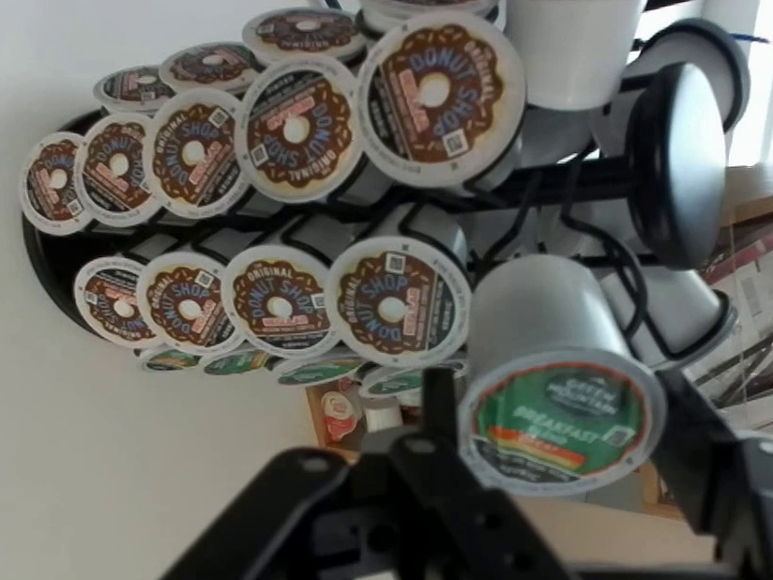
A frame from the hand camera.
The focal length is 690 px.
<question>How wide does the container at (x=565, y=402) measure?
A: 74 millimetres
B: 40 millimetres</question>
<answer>B</answer>
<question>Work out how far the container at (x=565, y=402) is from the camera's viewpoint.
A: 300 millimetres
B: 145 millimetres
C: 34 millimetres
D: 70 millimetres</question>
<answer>B</answer>
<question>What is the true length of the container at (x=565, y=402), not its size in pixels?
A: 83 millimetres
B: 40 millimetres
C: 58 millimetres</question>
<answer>C</answer>
